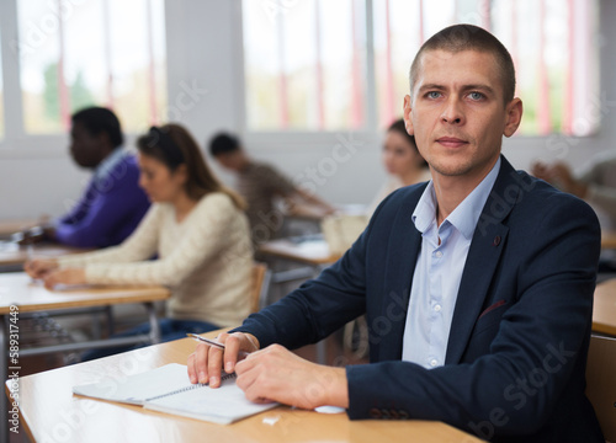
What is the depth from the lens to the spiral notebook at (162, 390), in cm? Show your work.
Edge pixels: (73, 390), (276, 405)
True size across the line of sight ≈ 34.0 cm
Size in pixels = √((276 - 73)² + (405 - 390)²) = 204 px
Focal length ≈ 650 px
Depth = focal length × true size / size in pixels = 650 × 34.0 / 204 = 108.3 cm
